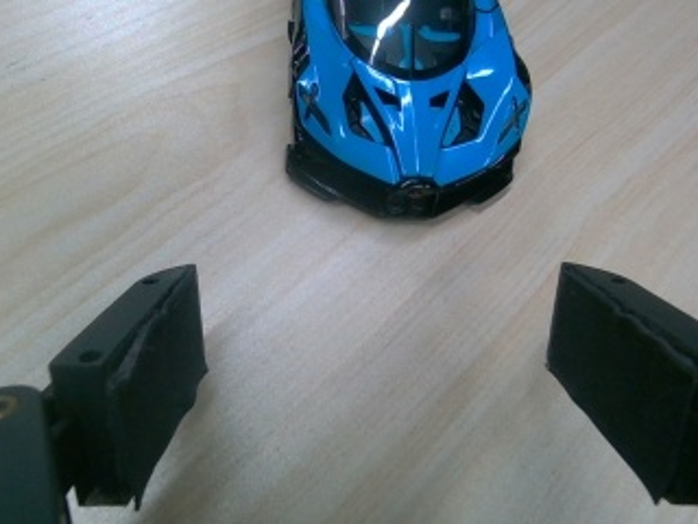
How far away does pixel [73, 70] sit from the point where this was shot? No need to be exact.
144 millimeters
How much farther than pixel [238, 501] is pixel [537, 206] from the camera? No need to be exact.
47 millimeters
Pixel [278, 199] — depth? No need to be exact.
136 millimeters
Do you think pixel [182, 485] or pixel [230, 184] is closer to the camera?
pixel [182, 485]
